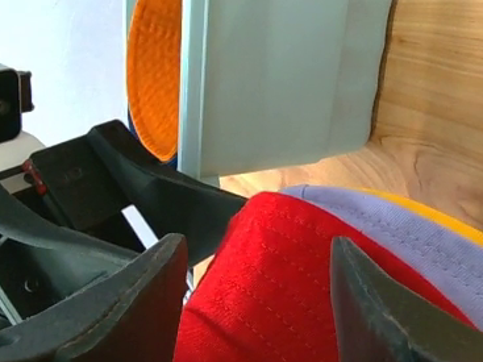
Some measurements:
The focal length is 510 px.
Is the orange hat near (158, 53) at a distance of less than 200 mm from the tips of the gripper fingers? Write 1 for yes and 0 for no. 0
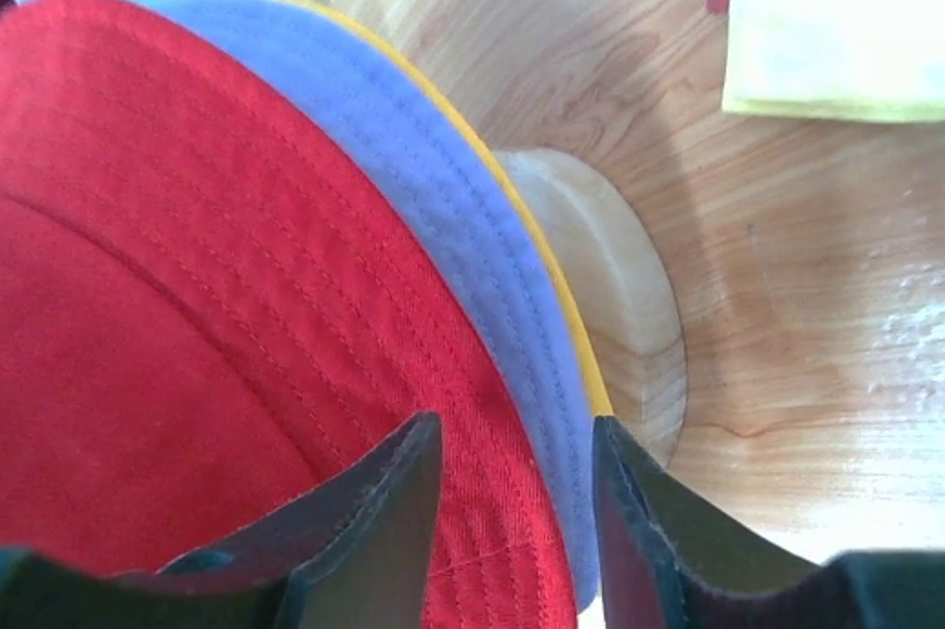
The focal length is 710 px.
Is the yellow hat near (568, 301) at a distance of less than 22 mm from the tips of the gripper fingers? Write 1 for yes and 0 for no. 0
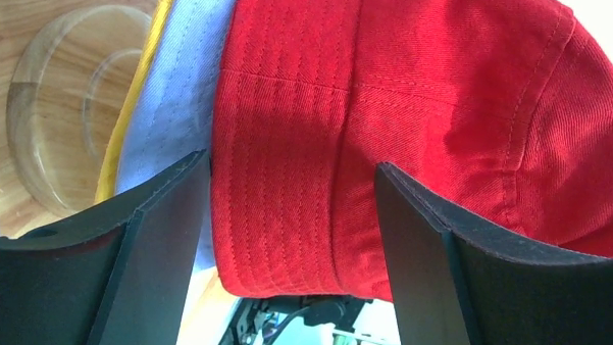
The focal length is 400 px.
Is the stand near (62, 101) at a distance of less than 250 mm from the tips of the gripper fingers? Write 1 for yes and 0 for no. 1
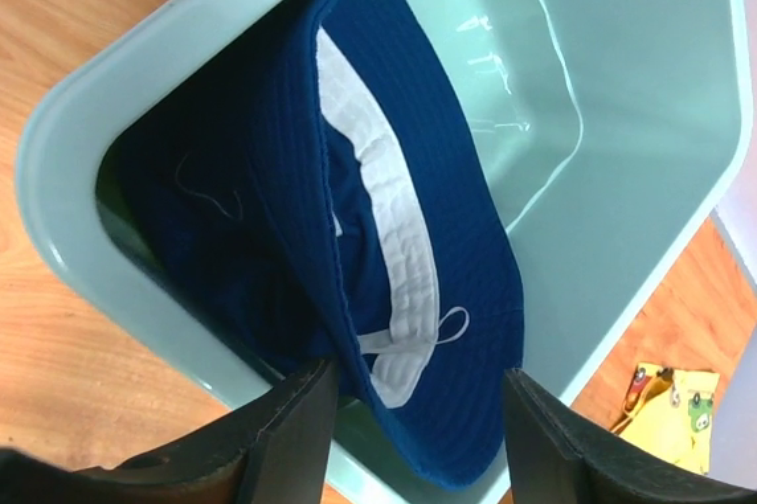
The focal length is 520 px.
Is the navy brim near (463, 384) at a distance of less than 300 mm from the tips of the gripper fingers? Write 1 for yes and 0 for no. 1
